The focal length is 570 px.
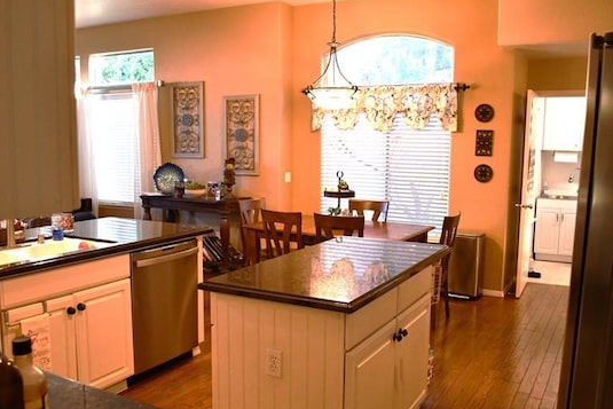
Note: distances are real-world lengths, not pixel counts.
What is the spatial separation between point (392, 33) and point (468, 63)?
914 mm

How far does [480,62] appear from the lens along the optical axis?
18.6 ft

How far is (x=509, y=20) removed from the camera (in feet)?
16.7

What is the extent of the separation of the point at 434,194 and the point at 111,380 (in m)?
3.95

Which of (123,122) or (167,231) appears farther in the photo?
(123,122)

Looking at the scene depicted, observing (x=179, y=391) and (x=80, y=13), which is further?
(x=80, y=13)

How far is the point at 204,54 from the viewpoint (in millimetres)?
6955

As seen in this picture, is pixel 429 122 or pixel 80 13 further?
pixel 80 13

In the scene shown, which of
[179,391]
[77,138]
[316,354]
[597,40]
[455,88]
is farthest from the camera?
[455,88]

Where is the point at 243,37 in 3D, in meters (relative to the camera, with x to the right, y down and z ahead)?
(-0.73, -1.95, 6.65)

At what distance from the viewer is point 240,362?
2.38 meters

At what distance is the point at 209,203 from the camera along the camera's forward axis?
6.45 metres

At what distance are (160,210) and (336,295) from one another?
18.1ft

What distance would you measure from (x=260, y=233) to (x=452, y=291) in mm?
2183

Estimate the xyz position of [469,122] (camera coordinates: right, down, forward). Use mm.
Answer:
(1660, -841, 5787)

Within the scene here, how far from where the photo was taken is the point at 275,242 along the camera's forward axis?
456 cm

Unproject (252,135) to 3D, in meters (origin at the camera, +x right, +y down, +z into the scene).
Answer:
(-0.64, -0.81, 6.72)

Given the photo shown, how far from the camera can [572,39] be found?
4.86 m

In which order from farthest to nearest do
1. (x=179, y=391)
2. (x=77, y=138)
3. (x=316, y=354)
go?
(x=179, y=391), (x=316, y=354), (x=77, y=138)

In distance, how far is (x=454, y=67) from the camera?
229 inches

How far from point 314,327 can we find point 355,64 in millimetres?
4767

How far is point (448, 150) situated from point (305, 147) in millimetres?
1672

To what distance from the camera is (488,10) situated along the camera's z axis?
18.4 feet
